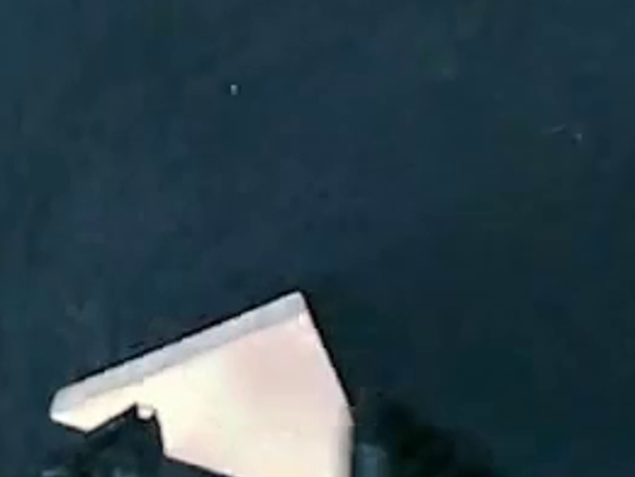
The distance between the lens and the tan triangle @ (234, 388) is 6 inches.
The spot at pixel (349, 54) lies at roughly 5 inches from the camera.
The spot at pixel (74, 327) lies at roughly 5 inches from the camera.
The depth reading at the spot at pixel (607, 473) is 6 inches.
